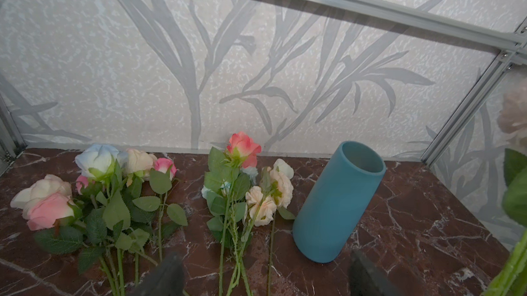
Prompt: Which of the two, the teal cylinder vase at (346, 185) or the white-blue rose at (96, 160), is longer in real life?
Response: the teal cylinder vase

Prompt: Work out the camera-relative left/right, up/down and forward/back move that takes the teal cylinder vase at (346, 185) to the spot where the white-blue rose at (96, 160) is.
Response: left by 41.8 cm, then up by 2.7 cm, then forward by 6.8 cm

